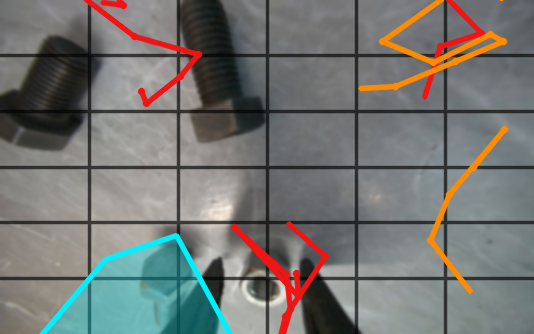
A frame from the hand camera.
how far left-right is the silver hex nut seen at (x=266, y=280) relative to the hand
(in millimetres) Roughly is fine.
4 mm right.
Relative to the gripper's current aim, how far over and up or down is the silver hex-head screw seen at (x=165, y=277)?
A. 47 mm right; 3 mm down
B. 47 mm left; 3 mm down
B
